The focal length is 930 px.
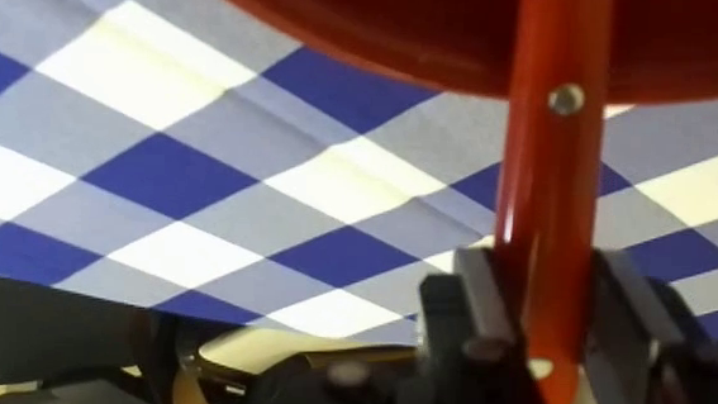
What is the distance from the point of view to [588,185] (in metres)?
0.153

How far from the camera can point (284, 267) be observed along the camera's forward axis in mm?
364

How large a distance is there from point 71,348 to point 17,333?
0.243ft

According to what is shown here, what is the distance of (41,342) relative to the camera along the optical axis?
1.115 meters

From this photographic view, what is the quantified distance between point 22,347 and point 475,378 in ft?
3.660

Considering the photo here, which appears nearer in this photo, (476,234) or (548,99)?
(548,99)

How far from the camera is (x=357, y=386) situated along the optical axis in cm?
11.6

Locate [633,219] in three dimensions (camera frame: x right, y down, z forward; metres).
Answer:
(0.095, 0.006, 0.320)

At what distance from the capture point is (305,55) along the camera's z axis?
0.243m

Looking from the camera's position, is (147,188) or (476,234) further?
(476,234)

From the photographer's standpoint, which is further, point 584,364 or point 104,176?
point 104,176

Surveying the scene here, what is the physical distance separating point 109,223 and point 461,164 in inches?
5.07

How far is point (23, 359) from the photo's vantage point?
3.835 feet

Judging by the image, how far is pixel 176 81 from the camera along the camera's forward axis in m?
0.254

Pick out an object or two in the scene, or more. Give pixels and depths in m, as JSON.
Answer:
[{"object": "red handle", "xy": [557, 142], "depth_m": 0.148}]

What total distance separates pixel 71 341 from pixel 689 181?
92.0 centimetres

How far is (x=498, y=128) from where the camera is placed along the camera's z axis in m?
0.273

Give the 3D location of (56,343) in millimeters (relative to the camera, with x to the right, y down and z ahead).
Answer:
(-359, 169, 1105)
